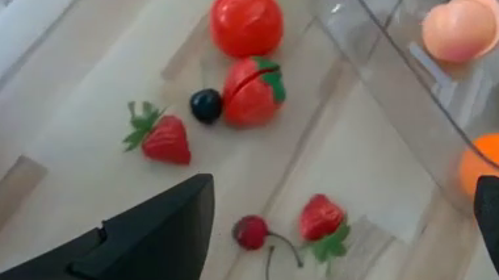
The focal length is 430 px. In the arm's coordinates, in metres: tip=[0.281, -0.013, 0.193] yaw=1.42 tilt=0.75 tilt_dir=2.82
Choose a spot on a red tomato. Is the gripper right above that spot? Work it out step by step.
Red tomato: pixel (246, 20)
Going straight down, the gripper lands at: (280, 255)
Error right in the image ≈ -0.031 m
Error up in the image ≈ 0.153 m
Image right, in the arm's axes = (cos(yaw), sin(yaw)) = (cos(1.42), sin(1.42)) = (0.150, 0.989)
Image up, in the arm's axes = (-sin(yaw), cos(yaw)) = (-0.989, 0.150)
Move = error right × image right + error up × image up = -0.031 × (0.150, 0.989) + 0.153 × (-0.989, 0.150) = (-0.156, -0.008) m
Goal = tip + move = (0.281, -0.013) + (-0.156, -0.008) = (0.125, -0.021) m
Distance to move = √((-0.156)² + (-0.008)²) = 0.156 m
Lined up (within 0.02 m)? 0.156 ≥ 0.02, so no
